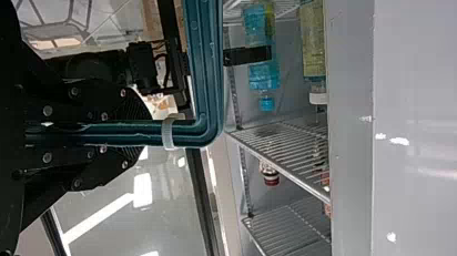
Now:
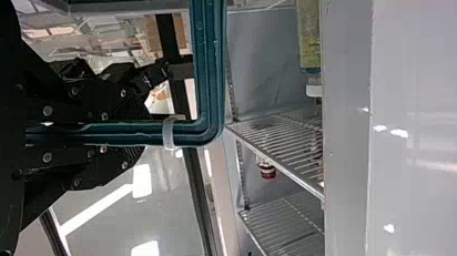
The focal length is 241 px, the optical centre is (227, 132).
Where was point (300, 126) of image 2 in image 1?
[302, 134]
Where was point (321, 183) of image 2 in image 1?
[325, 187]
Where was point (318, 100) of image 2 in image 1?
[320, 108]
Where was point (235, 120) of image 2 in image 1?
[239, 128]
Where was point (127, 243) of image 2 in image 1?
[128, 252]
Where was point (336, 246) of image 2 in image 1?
[343, 249]
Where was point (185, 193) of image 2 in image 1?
[189, 201]
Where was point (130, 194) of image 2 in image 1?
[131, 203]
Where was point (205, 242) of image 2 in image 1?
[209, 251]
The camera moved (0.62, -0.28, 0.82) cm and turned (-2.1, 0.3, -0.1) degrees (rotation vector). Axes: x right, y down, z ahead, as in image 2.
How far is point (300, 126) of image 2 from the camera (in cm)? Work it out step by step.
Same point in image 1: (302, 134)
Lens distortion: small
Without the rotation = (302, 134) rotated by (2.1, -0.3, 0.1) degrees = (301, 125)
Parallax in x = 301 - 300 = 1 px, too small to triangulate
Depth by eye ~ 56.7 cm
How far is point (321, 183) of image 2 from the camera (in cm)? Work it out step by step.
Same point in image 1: (325, 187)
Lens distortion: small
Without the rotation = (325, 187) rotated by (2.1, -0.3, 0.1) degrees = (323, 178)
Parallax in y = 178 - 183 = -5 px, too small to triangulate
Depth by eye ~ 31.1 cm
